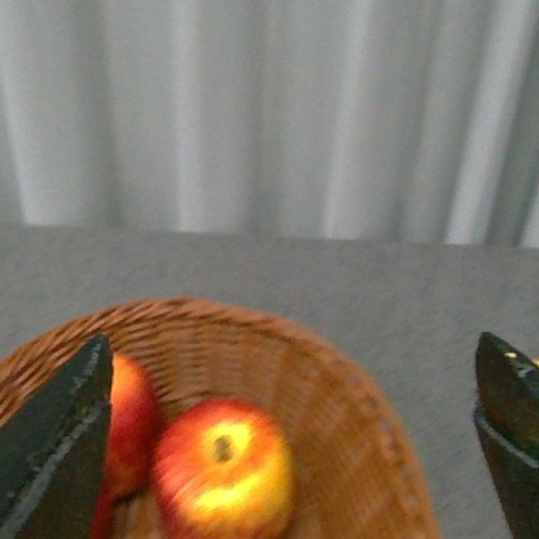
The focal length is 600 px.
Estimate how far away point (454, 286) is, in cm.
51.7
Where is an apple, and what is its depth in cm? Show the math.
Location: (224, 477)
Opposite edges: (155, 488), (292, 471)
Size in pixels = √((292 - 155)² + (488 - 471)²) = 138 px
Real size ≈ 6.4 cm
Depth = focal length × real size / size in pixels = 600 × 6.4 / 138 = 27.8 cm
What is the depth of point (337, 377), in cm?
32.4
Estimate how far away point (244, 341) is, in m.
0.363
